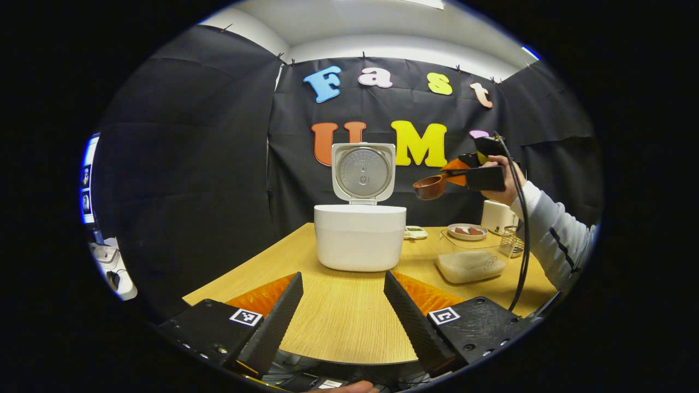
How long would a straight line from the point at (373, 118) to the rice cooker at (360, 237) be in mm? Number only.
792
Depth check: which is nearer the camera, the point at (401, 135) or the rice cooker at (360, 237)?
rice cooker at (360, 237)
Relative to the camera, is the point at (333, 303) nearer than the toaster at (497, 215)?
Yep
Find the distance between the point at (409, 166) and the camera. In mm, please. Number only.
883
